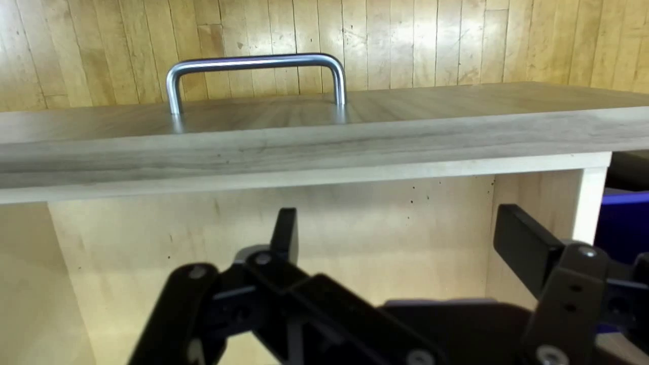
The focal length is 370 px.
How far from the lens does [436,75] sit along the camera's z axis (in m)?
0.94

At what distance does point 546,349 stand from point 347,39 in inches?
36.20

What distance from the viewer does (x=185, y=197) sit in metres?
0.28

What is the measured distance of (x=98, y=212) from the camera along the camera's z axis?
282mm

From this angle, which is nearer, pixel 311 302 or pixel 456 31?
pixel 311 302

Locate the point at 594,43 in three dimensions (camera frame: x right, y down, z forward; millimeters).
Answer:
(673, -341, 935)

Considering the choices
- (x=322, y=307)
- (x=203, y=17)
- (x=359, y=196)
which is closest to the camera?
(x=322, y=307)

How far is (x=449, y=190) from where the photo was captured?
28.7 centimetres

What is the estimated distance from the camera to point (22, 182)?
0.531 feet

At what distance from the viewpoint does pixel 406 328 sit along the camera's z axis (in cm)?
7.6

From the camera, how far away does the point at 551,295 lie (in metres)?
0.09

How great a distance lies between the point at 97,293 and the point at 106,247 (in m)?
0.04

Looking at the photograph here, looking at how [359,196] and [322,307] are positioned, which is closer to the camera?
[322,307]

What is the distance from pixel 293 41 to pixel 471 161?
2.697 feet

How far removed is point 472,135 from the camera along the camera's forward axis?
0.551ft

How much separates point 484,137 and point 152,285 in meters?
0.28

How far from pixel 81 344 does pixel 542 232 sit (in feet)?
1.15

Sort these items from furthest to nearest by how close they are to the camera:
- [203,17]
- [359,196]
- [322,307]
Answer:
[203,17] → [359,196] → [322,307]

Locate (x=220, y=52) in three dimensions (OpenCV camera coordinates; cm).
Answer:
(-26.3, -30.8, 90.9)

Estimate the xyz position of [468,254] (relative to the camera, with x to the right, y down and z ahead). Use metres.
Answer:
(0.116, 0.063, 0.305)

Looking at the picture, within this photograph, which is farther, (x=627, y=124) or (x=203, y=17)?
(x=203, y=17)

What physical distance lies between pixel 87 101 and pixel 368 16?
730 mm

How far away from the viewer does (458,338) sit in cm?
8.2
